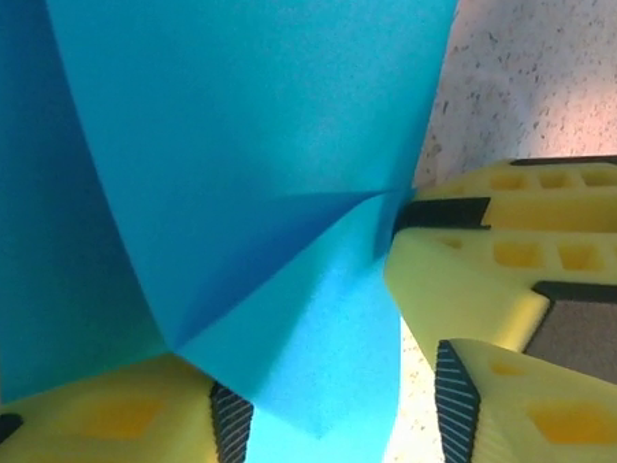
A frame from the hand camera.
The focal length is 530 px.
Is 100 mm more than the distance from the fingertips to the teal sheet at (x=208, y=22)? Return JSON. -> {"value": true}
